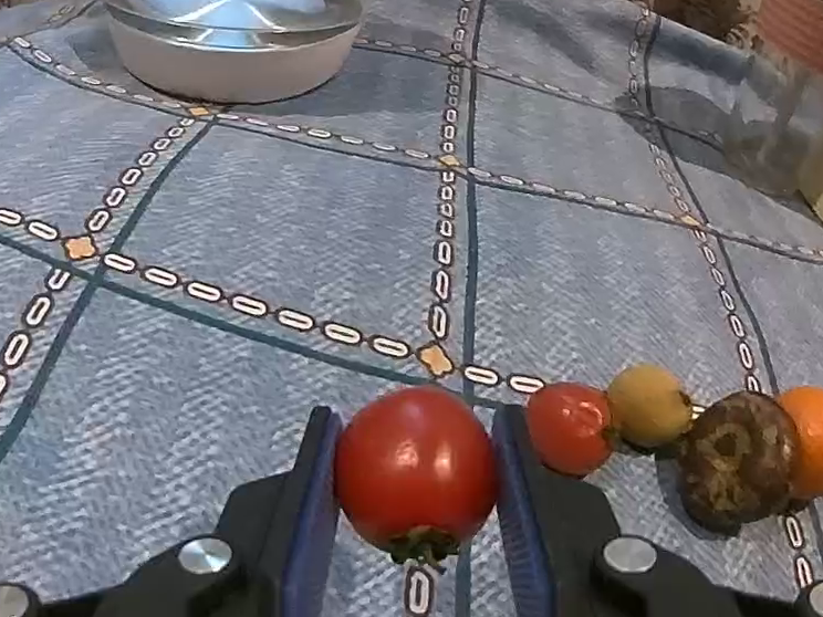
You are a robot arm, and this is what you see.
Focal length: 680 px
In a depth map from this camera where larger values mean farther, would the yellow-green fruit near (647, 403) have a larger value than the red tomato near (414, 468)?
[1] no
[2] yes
2
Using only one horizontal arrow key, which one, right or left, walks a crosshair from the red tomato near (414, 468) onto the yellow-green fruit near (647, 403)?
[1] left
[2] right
2
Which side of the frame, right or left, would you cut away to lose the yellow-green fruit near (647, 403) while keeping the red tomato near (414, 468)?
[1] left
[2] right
2
